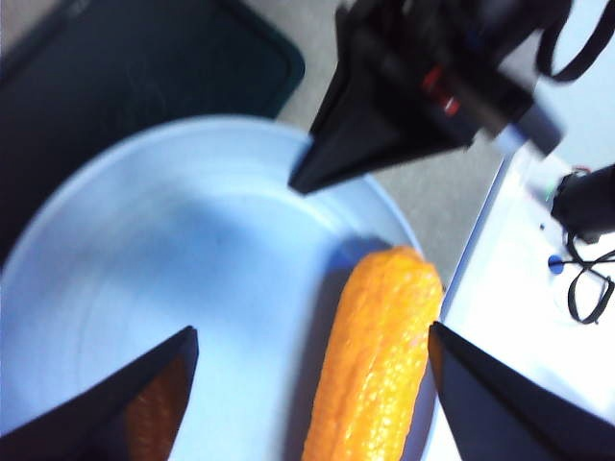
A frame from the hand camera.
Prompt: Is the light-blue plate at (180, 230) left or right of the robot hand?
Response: Left

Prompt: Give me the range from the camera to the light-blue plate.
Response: Roughly 22.2 centimetres

